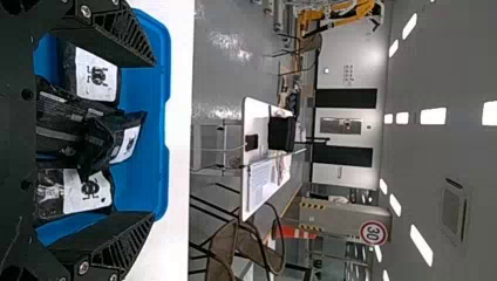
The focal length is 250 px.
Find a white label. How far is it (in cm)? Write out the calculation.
Location: (95, 70)
Edge pixels: (76, 74), (116, 76)
Apparent size = √((116 - 76)² + (76 - 74)²) = 40 px
Real size ≈ 5.2 cm
Distance from the camera = focal length · real size / apparent size = 250 · 5.2 / 40 = 32.5 cm
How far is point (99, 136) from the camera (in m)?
0.311
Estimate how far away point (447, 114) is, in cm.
398.9
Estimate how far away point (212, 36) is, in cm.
238.1
